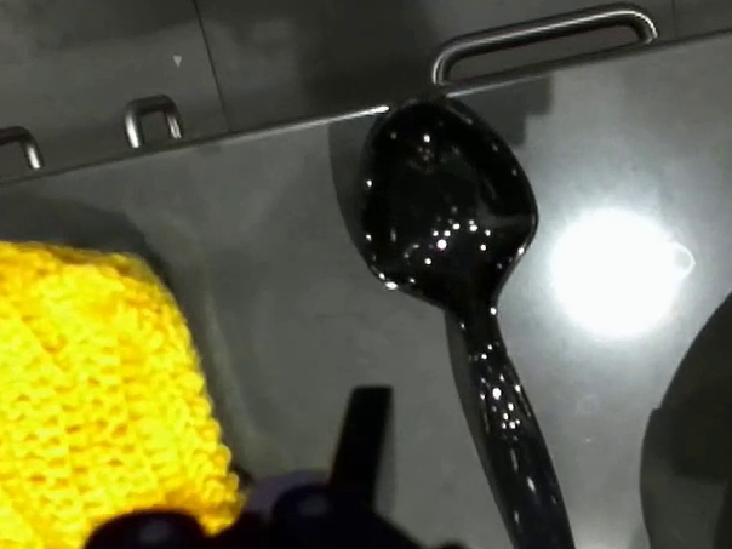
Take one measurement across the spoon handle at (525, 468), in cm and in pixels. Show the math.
True size ≈ 2.3 cm
Endpoints: (490, 481), (550, 460)
Size in pixels = sqrt((550 - 490)^2 + (481 - 460)^2) = 64 px
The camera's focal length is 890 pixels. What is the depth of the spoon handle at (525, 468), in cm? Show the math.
Distance = focal length * true size / size in pixels = 890 * 2.3 / 64 = 32.0 cm
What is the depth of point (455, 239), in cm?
27.2
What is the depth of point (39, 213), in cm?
28.8
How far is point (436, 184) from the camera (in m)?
0.263
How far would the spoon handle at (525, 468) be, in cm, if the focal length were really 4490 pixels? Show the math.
Distance = focal length * true size / size in pixels = 4490 * 2.3 / 64 = 161.4 cm
